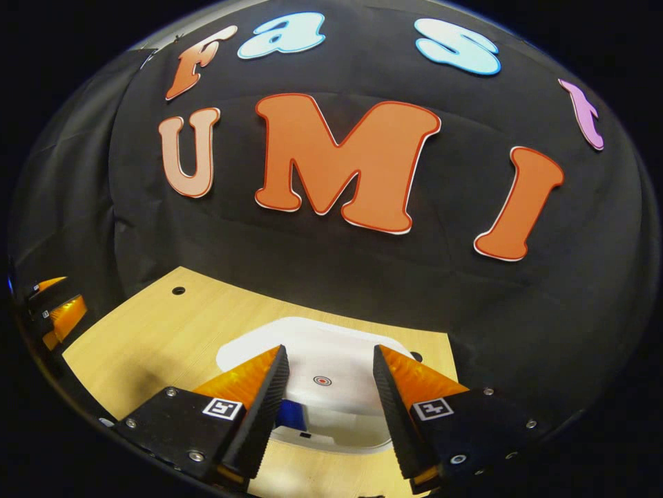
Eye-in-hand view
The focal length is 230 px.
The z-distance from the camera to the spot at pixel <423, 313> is 51.8 cm.
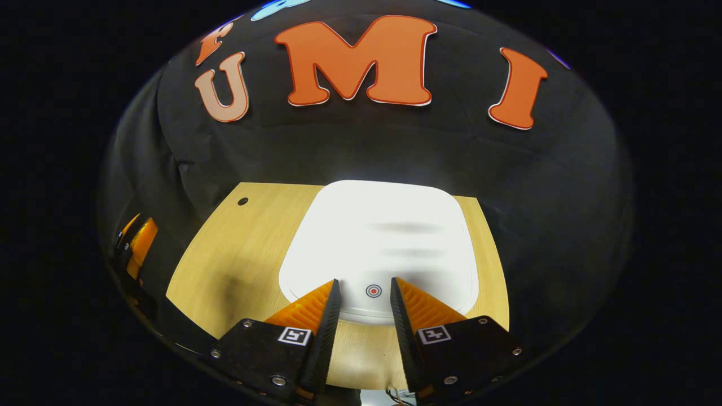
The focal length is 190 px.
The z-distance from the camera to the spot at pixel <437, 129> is 36.3 cm.
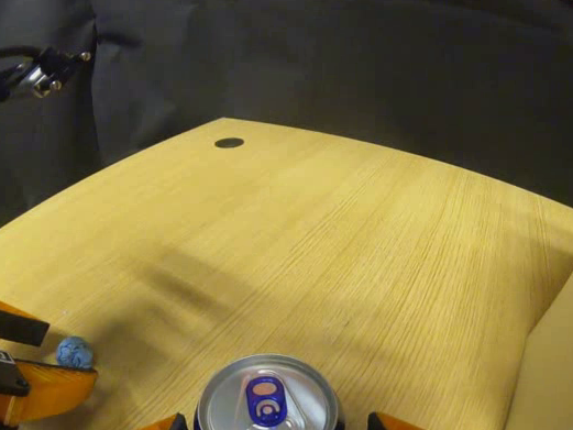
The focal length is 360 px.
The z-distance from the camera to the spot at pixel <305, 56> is 59.9 cm.
